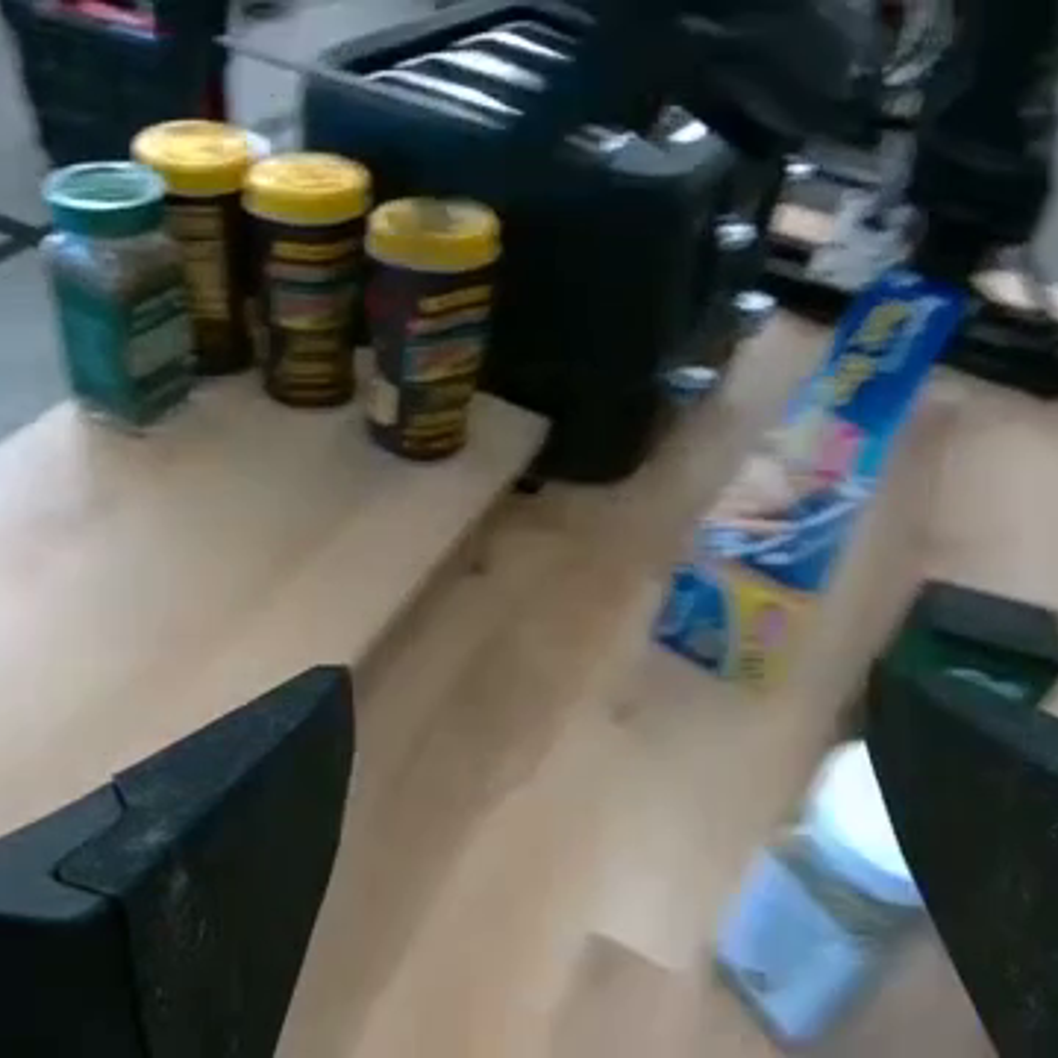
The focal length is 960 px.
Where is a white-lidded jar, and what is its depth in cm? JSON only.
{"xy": [830, 906], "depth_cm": 26.4}
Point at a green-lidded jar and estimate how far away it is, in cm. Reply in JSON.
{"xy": [110, 251], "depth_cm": 37.6}
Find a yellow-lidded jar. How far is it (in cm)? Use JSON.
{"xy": [436, 245], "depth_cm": 37.6}
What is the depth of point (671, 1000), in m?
0.322
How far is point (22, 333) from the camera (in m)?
1.986
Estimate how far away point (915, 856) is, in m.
0.095
